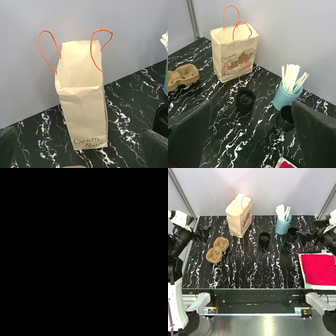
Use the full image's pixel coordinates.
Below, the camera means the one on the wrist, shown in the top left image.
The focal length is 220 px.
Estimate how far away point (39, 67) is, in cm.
73.4
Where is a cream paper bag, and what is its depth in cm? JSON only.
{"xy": [82, 103], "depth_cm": 55.2}
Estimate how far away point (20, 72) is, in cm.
71.7
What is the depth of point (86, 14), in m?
0.68
